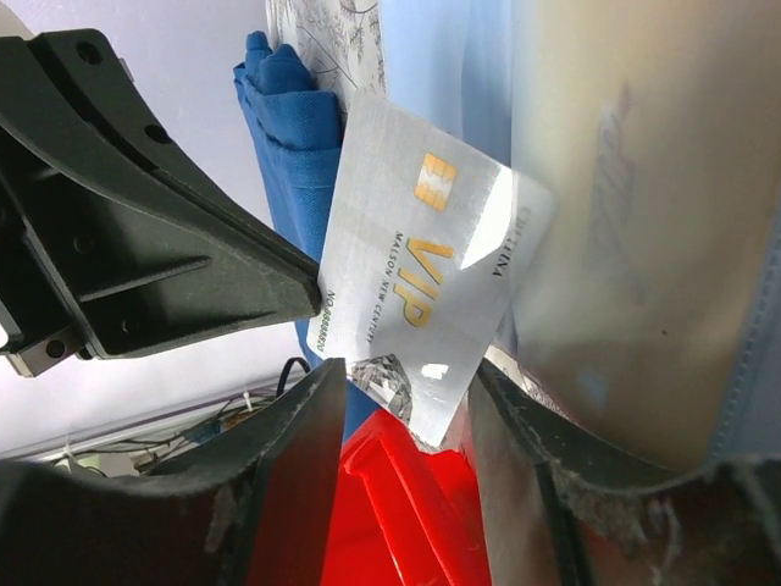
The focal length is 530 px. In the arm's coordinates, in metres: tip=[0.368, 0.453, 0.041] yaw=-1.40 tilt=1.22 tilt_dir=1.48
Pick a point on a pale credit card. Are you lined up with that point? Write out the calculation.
Pale credit card: at (437, 222)
Going straight down, the gripper lands at: (406, 363)
Error right in the image ≈ 0.008 m
Error up in the image ≈ 0.046 m
Image right, in the arm's axes = (cos(yaw), sin(yaw)) = (cos(-1.40), sin(-1.40)) = (0.170, -0.985)
Image up, in the arm's axes = (-sin(yaw), cos(yaw)) = (0.985, 0.170)
Move = error right * image right + error up * image up = 0.008 * (0.170, -0.985) + 0.046 * (0.985, 0.170) = (0.047, 0.000) m
Goal = tip + move = (0.368, 0.453) + (0.047, 0.000) = (0.415, 0.453) m
Distance to move = sqrt(0.047^2 + 0.000^2) = 0.047 m
Lined up (within 0.02 m)? 0.047 >= 0.02, so no
